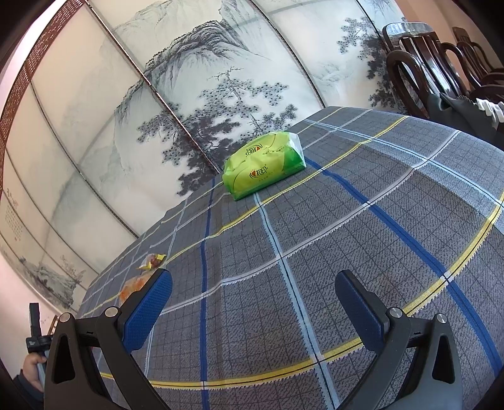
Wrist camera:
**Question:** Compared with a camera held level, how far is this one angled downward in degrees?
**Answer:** 27

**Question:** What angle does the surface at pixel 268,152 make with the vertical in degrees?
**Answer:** 69

